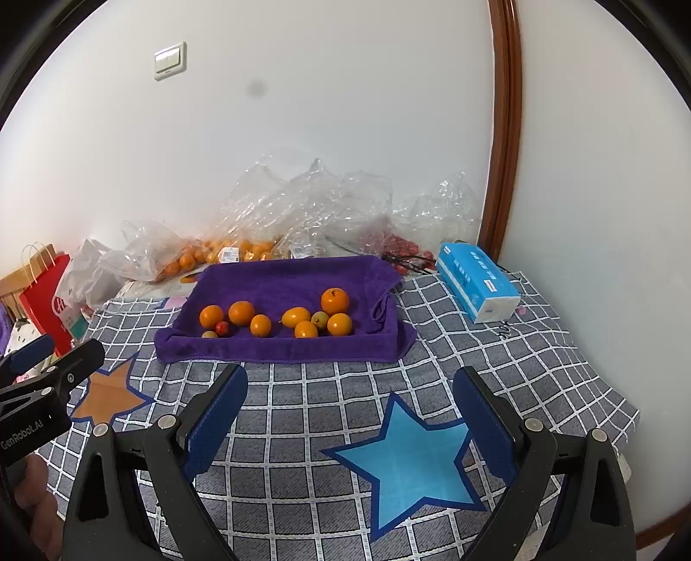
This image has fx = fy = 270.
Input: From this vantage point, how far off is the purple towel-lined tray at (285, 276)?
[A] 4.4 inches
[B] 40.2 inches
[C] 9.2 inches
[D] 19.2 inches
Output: D
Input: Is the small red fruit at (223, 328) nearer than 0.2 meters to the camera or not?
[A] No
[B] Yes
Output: A
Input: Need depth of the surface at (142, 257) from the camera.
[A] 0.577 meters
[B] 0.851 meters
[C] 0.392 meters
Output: C
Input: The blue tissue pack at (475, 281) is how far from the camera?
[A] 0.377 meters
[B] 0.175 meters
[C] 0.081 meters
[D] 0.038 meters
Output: A
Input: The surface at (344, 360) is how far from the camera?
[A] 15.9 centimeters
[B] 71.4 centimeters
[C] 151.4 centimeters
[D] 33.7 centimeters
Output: D
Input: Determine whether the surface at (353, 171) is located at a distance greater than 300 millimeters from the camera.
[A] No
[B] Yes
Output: B
